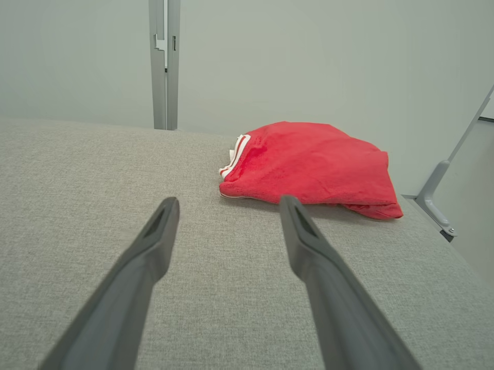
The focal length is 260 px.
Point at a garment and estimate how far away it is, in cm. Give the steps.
Position in the image: (299, 160)
Edges: (231, 154), (389, 176)
Size in pixels = sqrt((389 - 231)^2 + (176 - 154)^2) = 160 px
Actual size ≈ 19.2 cm
Depth = focal length * actual size / size in pixels = 260 * 19.2 / 160 = 31.2 cm
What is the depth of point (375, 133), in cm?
85.4
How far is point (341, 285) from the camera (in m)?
0.07
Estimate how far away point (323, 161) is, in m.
0.31
